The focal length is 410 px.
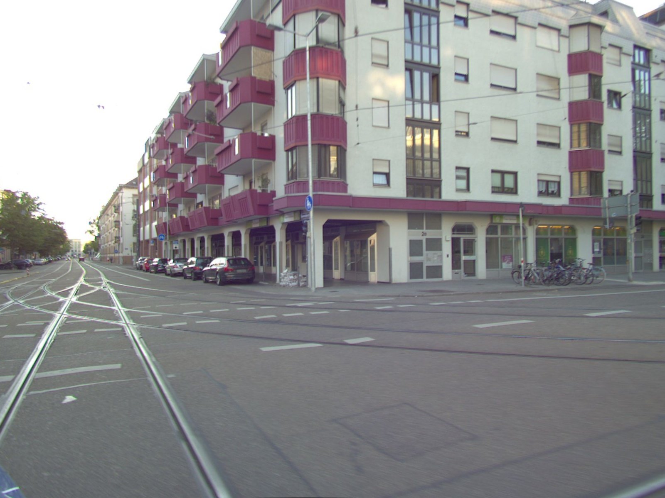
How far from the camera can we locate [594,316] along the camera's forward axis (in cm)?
984

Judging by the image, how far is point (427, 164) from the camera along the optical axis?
70.3 ft

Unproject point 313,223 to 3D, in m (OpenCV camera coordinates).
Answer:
(-0.79, -0.98, 16.43)

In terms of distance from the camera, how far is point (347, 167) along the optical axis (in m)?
18.7

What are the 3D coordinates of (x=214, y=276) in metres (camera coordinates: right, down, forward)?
(-6.07, 1.35, 20.99)

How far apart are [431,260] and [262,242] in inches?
607

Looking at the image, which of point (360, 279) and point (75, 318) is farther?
point (360, 279)

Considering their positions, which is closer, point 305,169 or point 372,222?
point 305,169

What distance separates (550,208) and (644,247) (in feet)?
33.3

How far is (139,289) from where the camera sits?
18.5m

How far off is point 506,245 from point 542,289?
28.7 ft

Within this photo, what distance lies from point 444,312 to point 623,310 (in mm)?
4457

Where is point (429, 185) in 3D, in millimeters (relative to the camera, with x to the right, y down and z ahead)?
(4974, -3158, 21643)

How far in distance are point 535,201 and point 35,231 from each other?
69.5 m

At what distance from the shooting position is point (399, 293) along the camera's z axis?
15164mm

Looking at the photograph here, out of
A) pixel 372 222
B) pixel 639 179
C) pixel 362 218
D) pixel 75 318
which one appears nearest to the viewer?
pixel 75 318

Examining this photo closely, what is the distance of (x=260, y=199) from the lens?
66.8ft

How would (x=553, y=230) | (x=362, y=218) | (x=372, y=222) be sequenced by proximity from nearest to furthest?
1. (x=362, y=218)
2. (x=372, y=222)
3. (x=553, y=230)

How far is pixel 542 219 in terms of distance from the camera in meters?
24.0

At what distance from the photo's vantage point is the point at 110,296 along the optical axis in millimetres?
15838

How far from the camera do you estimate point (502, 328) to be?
8.40 meters

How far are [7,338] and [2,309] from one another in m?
5.88

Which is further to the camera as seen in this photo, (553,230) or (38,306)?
(553,230)
